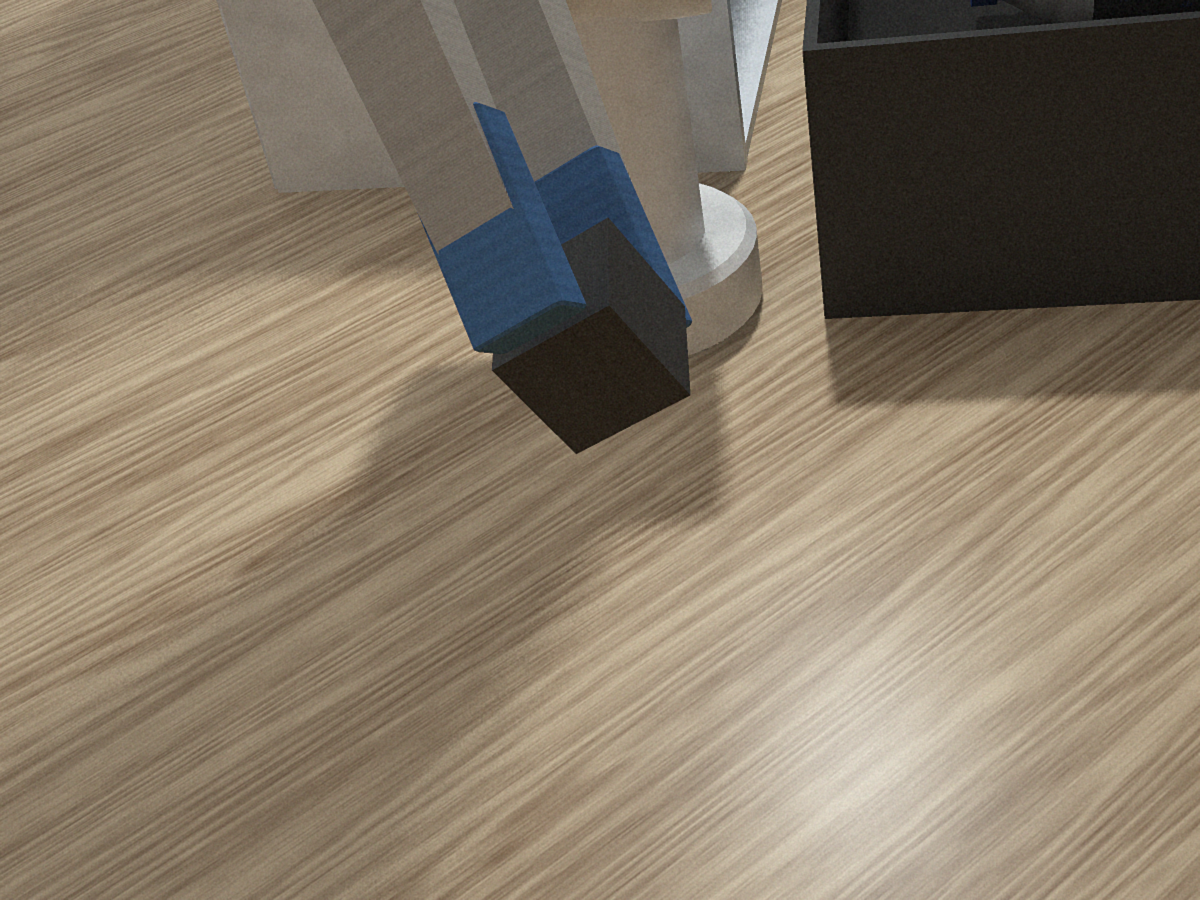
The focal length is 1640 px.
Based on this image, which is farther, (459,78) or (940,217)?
(940,217)

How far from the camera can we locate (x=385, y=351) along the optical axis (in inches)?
28.02

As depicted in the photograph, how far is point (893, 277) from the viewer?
2.174 feet

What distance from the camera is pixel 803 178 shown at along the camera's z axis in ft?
2.538

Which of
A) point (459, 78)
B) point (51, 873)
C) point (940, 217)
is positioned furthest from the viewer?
point (940, 217)

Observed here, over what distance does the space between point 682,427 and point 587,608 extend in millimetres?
103

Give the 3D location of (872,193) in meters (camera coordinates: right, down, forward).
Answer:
(0.106, -0.100, 0.640)

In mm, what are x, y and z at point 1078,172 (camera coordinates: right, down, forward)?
(182, -105, 623)

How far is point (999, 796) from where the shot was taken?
1.560 feet

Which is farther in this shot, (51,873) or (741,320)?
(741,320)

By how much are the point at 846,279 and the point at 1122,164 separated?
0.115 m

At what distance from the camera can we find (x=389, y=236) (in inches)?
31.14

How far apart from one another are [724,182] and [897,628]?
0.312 m

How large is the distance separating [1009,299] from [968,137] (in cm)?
7.6

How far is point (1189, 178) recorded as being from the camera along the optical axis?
618mm

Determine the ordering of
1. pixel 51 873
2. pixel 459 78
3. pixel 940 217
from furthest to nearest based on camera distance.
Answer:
1. pixel 940 217
2. pixel 51 873
3. pixel 459 78

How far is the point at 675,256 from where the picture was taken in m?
0.666

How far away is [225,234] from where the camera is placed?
81.8 centimetres

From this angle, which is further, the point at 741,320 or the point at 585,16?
the point at 741,320

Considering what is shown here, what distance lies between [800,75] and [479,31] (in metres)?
0.590

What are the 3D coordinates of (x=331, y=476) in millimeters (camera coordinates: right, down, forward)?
(-106, 10, 647)

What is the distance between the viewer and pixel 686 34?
749 mm

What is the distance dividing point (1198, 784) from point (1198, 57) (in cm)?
26.9
